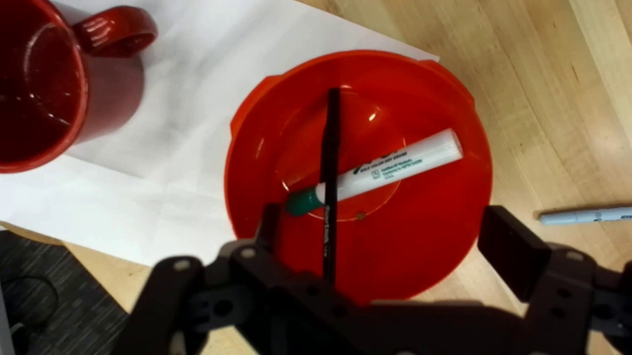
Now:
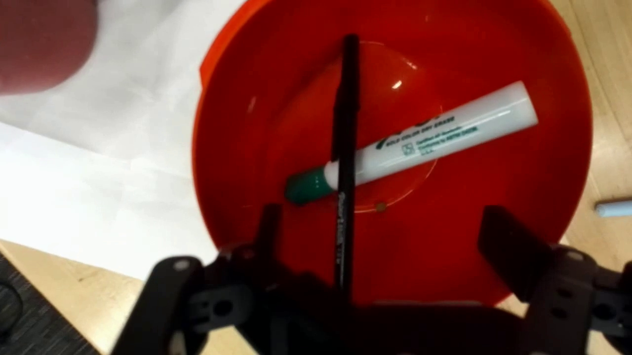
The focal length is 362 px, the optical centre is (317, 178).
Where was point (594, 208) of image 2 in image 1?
[538, 218]
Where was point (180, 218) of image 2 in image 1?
[205, 227]
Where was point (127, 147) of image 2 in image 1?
[165, 174]
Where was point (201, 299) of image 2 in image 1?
on the gripper
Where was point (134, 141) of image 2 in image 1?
[170, 169]
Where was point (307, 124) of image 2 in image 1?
[301, 155]
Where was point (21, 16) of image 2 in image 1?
[101, 98]
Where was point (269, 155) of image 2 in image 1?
[272, 180]
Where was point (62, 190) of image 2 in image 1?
[117, 207]
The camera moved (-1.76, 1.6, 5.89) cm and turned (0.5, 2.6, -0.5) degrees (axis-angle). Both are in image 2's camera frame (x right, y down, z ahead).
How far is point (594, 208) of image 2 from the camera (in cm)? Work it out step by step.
Match in image 1: (538, 218)
Lens distortion: small
With the camera's turn undone = (538, 218) rotated by (-0.5, -2.6, 0.5) degrees = (516, 222)
Disparity in x = 516 - 594 = -78 px
Pixels from centre = 516 - 317 = 199 px
Depth = (focal length * move right - pixels from centre * move ahead) / disparity = (362 * (-1.76) - 199 * 5.89) / (-78) = (-637.12 - 1172.11) / (-78) = -1809.23 / (-78) = 23.2 cm
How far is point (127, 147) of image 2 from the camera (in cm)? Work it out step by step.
Match in image 1: (165, 174)
Lens distortion: small
With the camera's turn undone = (165, 174) rotated by (-0.5, -2.6, 0.5) degrees = (145, 176)
Disparity in y = 176 - 147 = 29 px
Pixels from centre = 176 - 178 = -2 px
Depth = (focal length * move down - pixels from centre * move ahead) / disparity = (362 * 1.6 - (-2) * 5.89) / 29 = (579.2 - (-11.78)) / 29 = 590.98 / 29 = 20.4 cm
